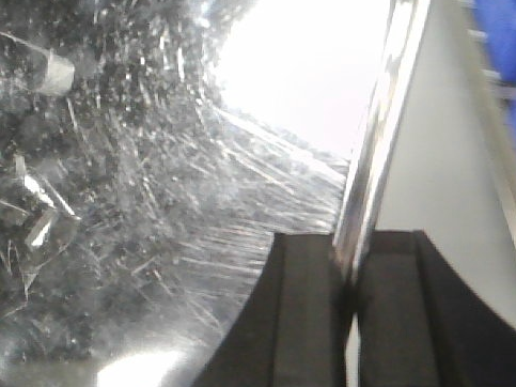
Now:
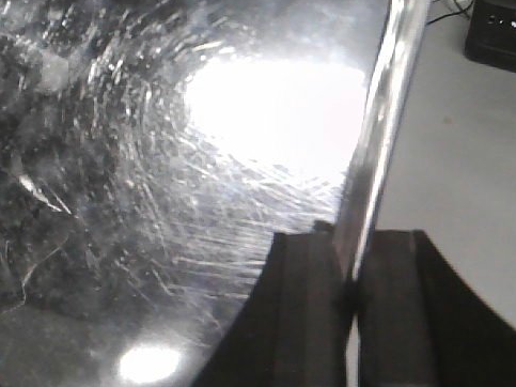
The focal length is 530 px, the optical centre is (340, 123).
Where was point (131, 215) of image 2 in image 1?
[133, 215]
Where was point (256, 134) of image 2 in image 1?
[257, 134]
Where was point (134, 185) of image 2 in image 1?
[135, 185]
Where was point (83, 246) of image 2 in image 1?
[85, 245]
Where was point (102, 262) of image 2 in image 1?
[103, 261]
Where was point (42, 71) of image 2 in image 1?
[44, 71]
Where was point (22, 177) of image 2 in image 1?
[25, 178]
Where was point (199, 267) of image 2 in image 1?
[200, 267]
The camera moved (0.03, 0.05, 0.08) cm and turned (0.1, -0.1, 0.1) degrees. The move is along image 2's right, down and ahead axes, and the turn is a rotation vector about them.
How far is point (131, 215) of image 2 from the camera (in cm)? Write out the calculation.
Same point in image 1: (133, 215)
Lens distortion: small
Corrected for the turn = (133, 215) rotated by (-0.1, 0.1, -0.1) degrees = (134, 216)
Shift in x = 134 - 131 = 3 px, too small to triangulate
Estimated depth ≈ 15.9 cm
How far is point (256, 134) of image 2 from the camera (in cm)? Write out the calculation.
Same point in image 1: (257, 134)
Lens distortion: small
Corrected for the turn = (257, 134) rotated by (-0.1, 0.1, -0.1) degrees = (258, 135)
Shift in x = 258 - 256 = 2 px, too small to triangulate
Estimated depth ≈ 15.8 cm
